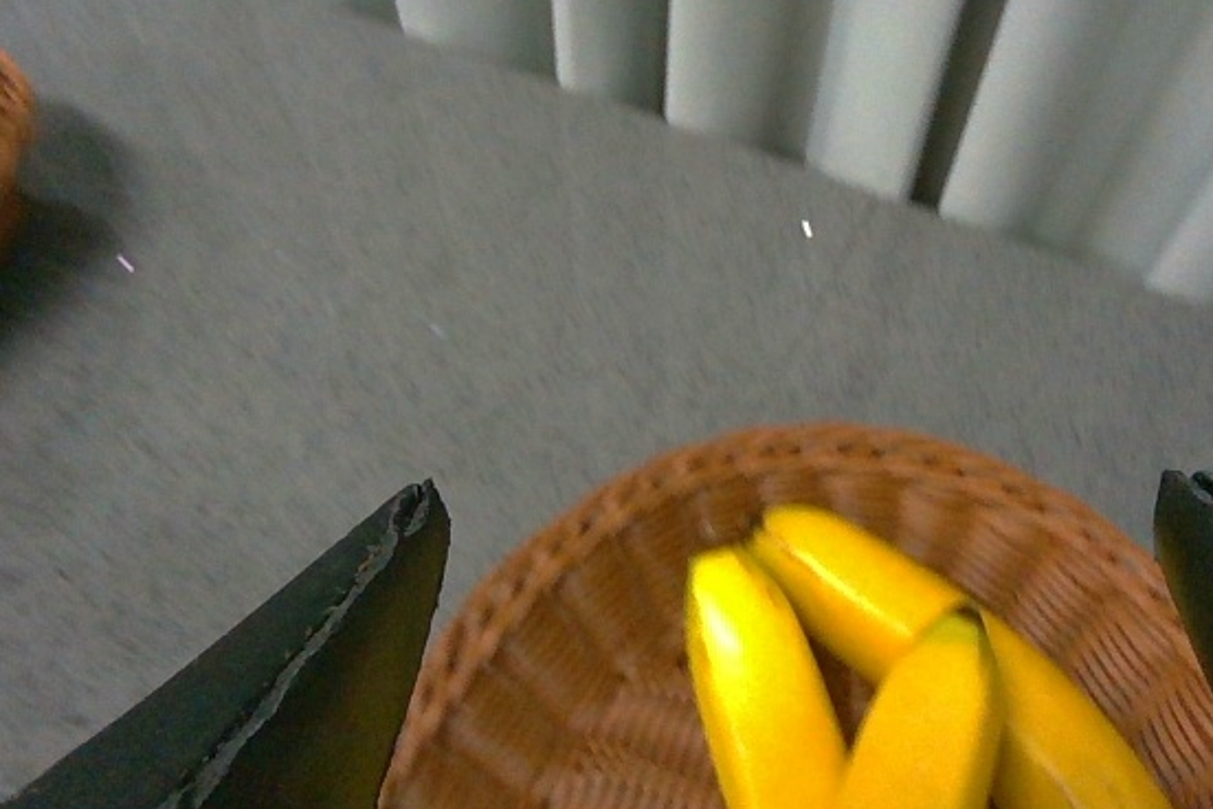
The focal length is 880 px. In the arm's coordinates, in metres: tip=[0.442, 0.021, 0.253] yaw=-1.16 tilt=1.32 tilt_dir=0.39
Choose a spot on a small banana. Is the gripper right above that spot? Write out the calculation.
Small banana: at (763, 704)
Spot straight below the gripper: below the picture
Gap right in the picture ≈ 0.021 m
Gap up in the picture ≈ 0.042 m
Picture right, in the arm's axes = (cos(yaw), sin(yaw)) = (cos(-1.16), sin(-1.16)) = (0.399, -0.917)
Picture up, in the arm's axes = (-sin(yaw), cos(yaw)) = (0.917, 0.399)
Move = gap right × picture right + gap up × picture up = 0.021 × (0.399, -0.917) + 0.042 × (0.917, 0.399) = (0.047, -0.002) m
Target = tip + move = (0.442, 0.021) + (0.047, -0.002) = (0.489, 0.019) m
Length of the move = √(0.047² + (-0.002)²) = 0.047 m
Lined up (within 0.02 m)? 0.047 ≥ 0.02, so no
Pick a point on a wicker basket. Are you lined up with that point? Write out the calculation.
Wicker basket: at (554, 704)
Spot straight below the gripper: below the picture
Gap right in the picture ≈ -0.041 m
Gap up in the picture ≈ 0.053 m
Picture right, in the arm's axes = (cos(yaw), sin(yaw)) = (cos(-1.16), sin(-1.16)) = (0.399, -0.917)
Picture up, in the arm's axes = (-sin(yaw), cos(yaw)) = (0.917, 0.399)
Move = gap right × picture right + gap up × picture up = -0.041 × (0.399, -0.917) + 0.053 × (0.917, 0.399) = (0.032, 0.059) m
Target = tip + move = (0.442, 0.021) + (0.032, 0.059) = (0.474, 0.080) m
Length of the move = √(0.032² + 0.059²) = 0.067 m
Lined up (within 0.02 m)? 0.067 ≥ 0.02, so no
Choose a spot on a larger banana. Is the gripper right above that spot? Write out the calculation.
Larger banana: at (1066, 766)
Spot straight below the gripper: below the picture
Gap right in the picture ≈ 0.109 m
Gap up in the picture ≈ 0.030 m
Picture right, in the arm's axes = (cos(yaw), sin(yaw)) = (cos(-1.16), sin(-1.16)) = (0.399, -0.917)
Picture up, in the arm's axes = (-sin(yaw), cos(yaw)) = (0.917, 0.399)
Move = gap right × picture right + gap up × picture up = 0.109 × (0.399, -0.917) + 0.030 × (0.917, 0.399) = (0.071, -0.088) m
Target = tip + move = (0.442, 0.021) + (0.071, -0.088) = (0.513, -0.067) m
Length of the move = √(0.071² + (-0.088)²) = 0.113 m
Lined up (within 0.02 m)? 0.113 ≥ 0.02, so no
